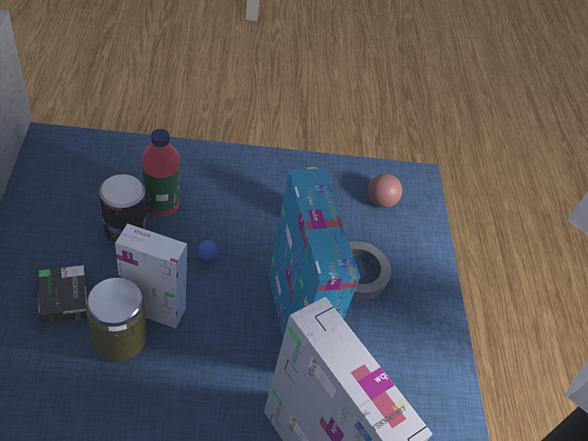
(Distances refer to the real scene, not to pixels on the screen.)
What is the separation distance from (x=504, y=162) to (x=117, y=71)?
4.734ft

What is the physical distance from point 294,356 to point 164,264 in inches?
9.69

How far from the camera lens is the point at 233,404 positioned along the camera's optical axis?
1.003 m

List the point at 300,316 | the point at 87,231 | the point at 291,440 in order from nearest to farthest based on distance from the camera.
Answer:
the point at 300,316 → the point at 291,440 → the point at 87,231

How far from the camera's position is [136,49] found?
249.0 cm

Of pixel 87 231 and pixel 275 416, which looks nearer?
pixel 275 416

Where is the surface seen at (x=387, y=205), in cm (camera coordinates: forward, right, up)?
(126.8, 18.0, 2.9)

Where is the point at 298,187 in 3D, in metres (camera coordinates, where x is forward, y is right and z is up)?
(0.935, 0.007, 0.047)

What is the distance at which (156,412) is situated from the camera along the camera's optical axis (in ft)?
3.209

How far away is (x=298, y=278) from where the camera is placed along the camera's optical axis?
94.7cm

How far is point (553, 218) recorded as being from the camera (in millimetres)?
2241

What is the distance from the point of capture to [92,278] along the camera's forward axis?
43.55 inches

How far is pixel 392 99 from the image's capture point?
99.17 inches

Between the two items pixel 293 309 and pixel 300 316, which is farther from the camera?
pixel 293 309

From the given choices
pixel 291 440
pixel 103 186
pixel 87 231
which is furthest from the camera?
pixel 87 231

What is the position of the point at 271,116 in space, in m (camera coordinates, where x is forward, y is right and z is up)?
(2.362, -0.080, 0.373)

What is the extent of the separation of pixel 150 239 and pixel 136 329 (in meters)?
0.138

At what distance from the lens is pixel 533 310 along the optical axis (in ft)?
6.513

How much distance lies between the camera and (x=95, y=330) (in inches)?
37.58

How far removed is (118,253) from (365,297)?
1.429ft

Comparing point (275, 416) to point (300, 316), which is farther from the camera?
point (275, 416)

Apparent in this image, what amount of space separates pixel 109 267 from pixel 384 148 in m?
1.411

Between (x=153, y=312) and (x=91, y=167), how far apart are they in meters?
0.361
